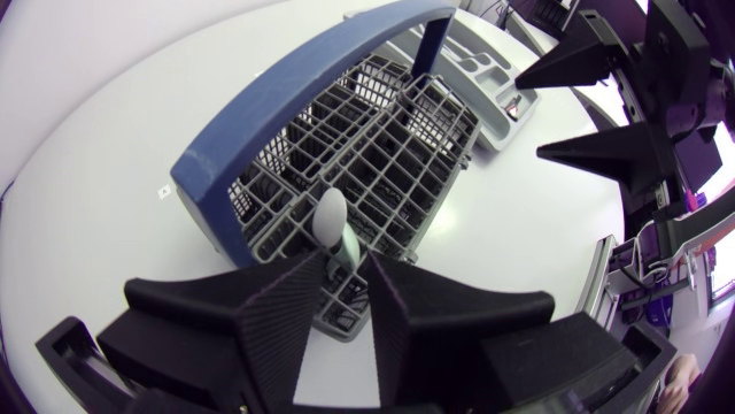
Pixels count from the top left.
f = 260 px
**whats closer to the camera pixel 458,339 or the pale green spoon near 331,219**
pixel 458,339

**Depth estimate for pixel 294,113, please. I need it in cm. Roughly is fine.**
about 7 centimetres

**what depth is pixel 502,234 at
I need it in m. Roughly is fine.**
about 0.31 metres

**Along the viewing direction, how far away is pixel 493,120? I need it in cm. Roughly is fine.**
about 39 centimetres

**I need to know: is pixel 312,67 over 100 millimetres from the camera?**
no

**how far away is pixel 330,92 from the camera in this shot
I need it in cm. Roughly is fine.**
about 20 centimetres

